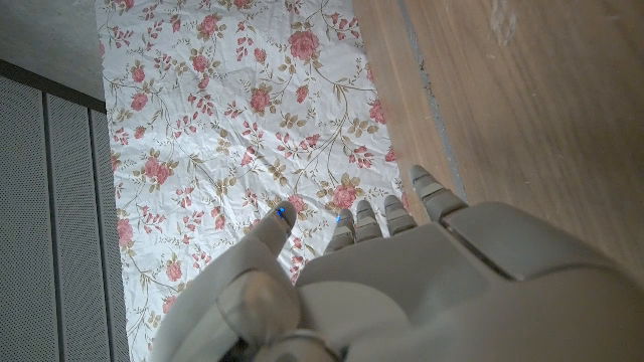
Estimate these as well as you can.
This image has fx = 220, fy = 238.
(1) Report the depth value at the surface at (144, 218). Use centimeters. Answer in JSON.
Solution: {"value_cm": 64.3}
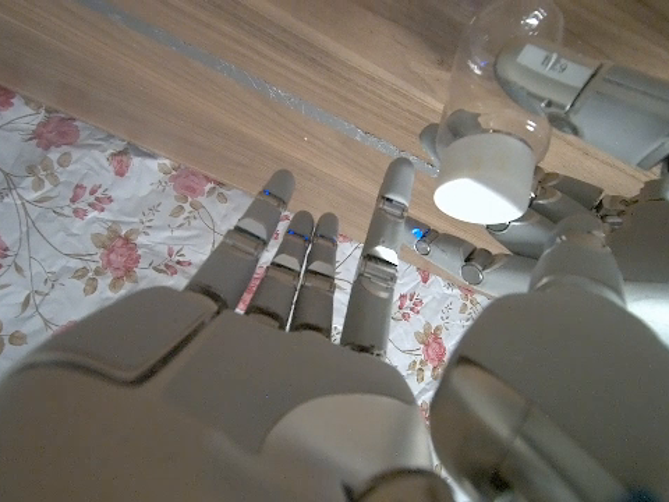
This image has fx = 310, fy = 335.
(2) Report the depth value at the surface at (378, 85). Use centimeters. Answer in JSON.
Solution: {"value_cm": 27.8}
